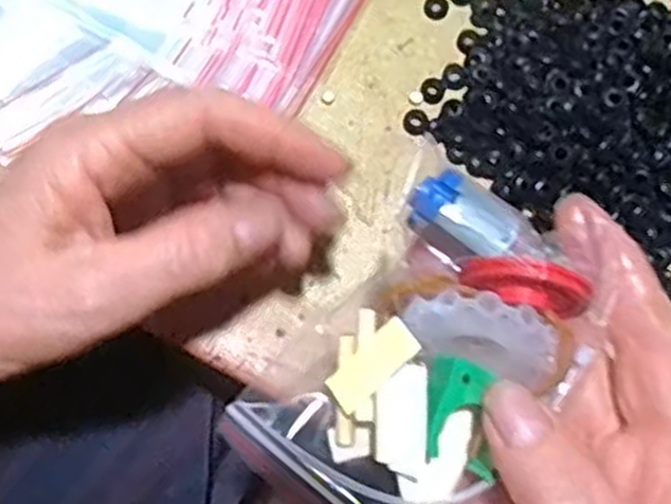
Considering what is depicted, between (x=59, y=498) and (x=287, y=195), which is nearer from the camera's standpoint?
(x=287, y=195)

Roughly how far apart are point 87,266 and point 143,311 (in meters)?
0.02

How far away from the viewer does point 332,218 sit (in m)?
0.26

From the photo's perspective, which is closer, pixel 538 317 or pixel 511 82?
pixel 538 317

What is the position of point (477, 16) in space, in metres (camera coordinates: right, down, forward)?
(0.059, -0.098, 0.345)

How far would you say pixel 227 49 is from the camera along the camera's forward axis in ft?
1.06

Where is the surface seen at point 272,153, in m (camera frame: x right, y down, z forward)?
(-0.019, -0.029, 0.245)

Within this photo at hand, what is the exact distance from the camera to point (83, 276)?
23.0 centimetres

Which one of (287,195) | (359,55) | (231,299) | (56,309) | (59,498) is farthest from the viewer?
(59,498)

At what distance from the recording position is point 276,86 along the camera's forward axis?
32.5 cm

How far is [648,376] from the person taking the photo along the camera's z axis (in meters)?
0.23

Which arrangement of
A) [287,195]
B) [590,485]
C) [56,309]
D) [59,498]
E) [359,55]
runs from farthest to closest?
1. [59,498]
2. [359,55]
3. [287,195]
4. [56,309]
5. [590,485]

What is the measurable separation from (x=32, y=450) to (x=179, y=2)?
0.21m

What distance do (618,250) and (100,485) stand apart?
0.857 ft

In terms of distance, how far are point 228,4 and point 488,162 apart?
4.69 inches

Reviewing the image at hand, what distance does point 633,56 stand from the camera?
32.9cm

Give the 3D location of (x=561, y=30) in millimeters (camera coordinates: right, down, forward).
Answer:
(88, -88, 331)

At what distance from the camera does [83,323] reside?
23.1cm

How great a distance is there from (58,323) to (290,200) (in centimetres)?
7.9

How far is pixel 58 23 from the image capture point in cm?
31.8

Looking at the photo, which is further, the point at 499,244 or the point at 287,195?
the point at 287,195

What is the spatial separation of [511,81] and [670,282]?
0.10m

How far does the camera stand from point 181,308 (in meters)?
0.30
